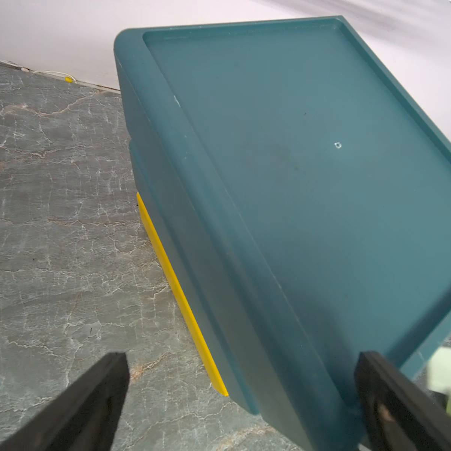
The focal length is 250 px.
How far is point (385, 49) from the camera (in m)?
0.37
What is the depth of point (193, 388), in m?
0.27
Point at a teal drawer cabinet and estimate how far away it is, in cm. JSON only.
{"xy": [303, 176], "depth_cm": 13.3}
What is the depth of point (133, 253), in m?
0.31
